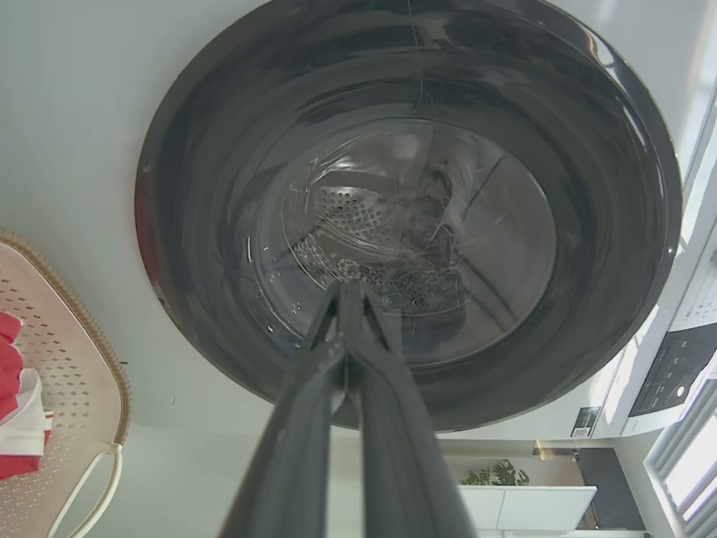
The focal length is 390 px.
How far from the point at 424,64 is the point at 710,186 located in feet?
0.914

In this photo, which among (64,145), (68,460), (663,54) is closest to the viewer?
(663,54)

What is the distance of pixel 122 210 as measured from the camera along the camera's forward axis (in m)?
0.368

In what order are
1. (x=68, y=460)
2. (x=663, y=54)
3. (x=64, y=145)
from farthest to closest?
1. (x=68, y=460)
2. (x=64, y=145)
3. (x=663, y=54)

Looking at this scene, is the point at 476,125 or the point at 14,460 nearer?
the point at 476,125

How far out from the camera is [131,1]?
27.6 cm

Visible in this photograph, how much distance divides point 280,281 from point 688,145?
389 millimetres

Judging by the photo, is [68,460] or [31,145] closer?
[31,145]

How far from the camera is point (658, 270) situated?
1.068 ft

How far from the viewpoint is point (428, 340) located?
47.7 cm

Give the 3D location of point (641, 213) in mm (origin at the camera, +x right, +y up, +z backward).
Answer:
(218, 43, -304)

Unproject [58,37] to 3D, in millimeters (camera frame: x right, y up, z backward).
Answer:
(-235, 183, -291)

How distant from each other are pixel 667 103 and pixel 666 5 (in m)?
0.069

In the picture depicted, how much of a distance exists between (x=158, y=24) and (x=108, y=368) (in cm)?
36.4

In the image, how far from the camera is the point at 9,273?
1.149 feet

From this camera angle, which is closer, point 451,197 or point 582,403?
point 451,197

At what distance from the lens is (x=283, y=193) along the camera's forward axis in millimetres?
362

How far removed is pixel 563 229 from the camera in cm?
33.4

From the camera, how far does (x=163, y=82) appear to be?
0.302 meters

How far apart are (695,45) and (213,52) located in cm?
33.9

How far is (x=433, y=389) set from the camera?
48.3 centimetres

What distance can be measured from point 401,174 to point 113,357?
0.382m

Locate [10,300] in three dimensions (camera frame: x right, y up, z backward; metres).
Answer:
(-0.349, -0.031, -0.367)
